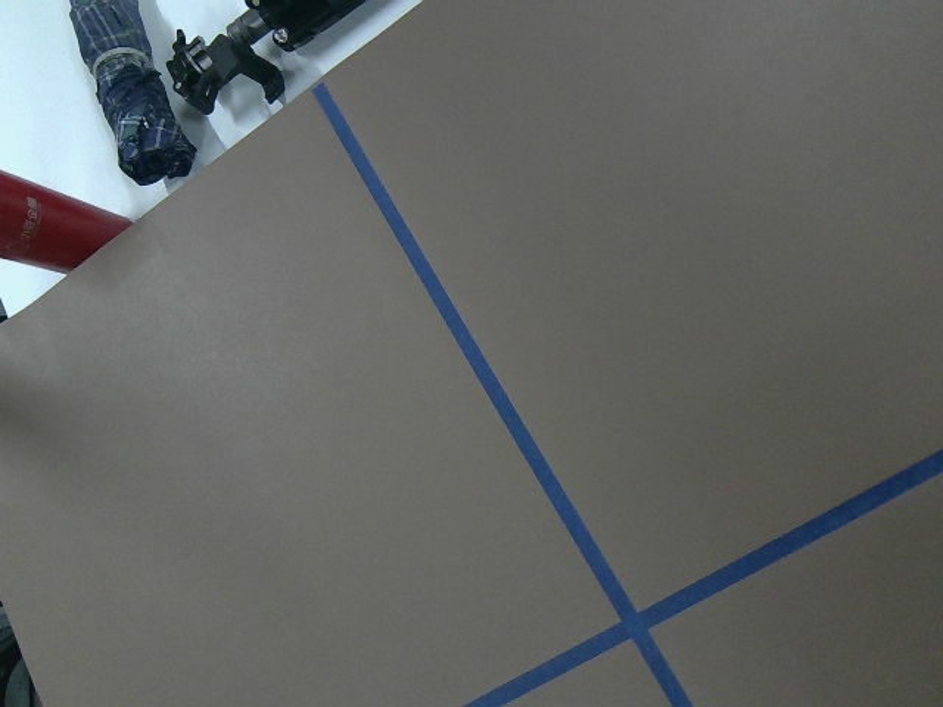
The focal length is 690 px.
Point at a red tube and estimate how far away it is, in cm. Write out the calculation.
Pixel: (50, 229)
Opposite edges: (39, 265), (66, 196)
Span in the image = sqrt((66 - 39)^2 + (265 - 196)^2) = 74 px
Real span ≈ 5.8 cm
Distance = focal length * real span / span in the image = 690 * 5.8 / 74 = 54.1 cm
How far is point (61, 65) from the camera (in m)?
0.66
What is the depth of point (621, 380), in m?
0.40
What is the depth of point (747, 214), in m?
0.39
